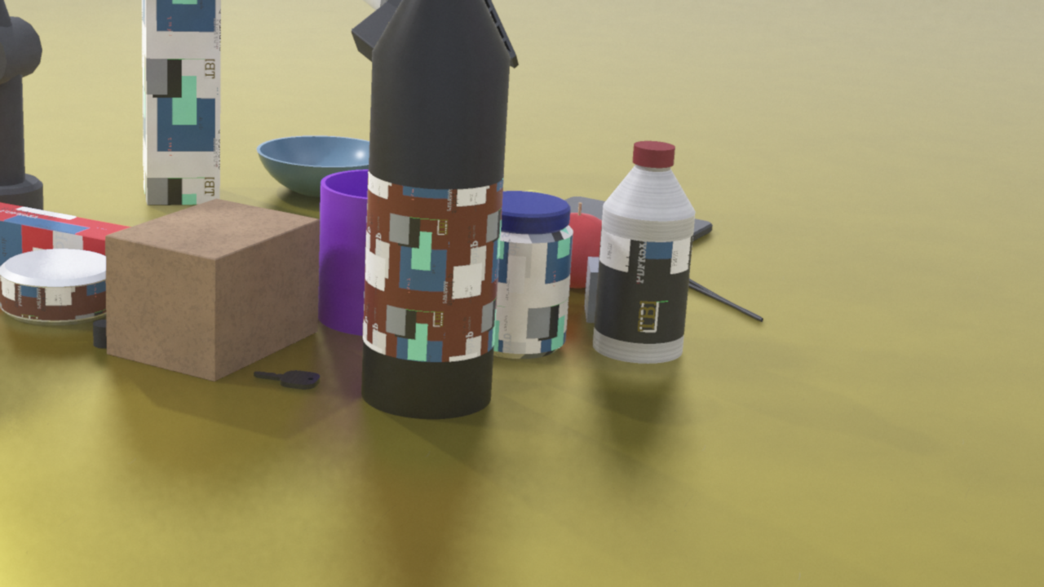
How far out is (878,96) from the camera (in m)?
2.311

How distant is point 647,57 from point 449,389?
1439 mm

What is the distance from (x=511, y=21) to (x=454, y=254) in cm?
168.1

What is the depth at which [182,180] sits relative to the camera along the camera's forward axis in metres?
1.589

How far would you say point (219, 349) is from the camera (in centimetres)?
117.4

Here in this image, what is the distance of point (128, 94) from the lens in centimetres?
204.7

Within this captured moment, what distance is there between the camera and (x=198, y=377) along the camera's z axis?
3.879 feet

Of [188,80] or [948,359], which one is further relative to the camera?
[188,80]

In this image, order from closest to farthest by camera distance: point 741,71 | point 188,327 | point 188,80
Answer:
1. point 188,327
2. point 188,80
3. point 741,71

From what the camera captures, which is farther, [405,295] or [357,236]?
[357,236]

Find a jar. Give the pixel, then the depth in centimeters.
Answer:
(533, 275), 123.1 centimeters

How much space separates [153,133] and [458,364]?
561 mm

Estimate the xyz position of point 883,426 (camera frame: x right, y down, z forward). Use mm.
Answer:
(244, 90, 1170)

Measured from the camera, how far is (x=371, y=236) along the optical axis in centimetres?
112.2

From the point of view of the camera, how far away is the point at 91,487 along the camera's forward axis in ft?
3.297

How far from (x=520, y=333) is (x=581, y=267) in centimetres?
16.7

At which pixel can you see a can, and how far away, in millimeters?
[54, 287], 1253 millimeters

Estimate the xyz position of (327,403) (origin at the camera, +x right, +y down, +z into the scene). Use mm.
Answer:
(-129, 73, 1151)

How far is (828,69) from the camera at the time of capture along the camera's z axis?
248.6 centimetres
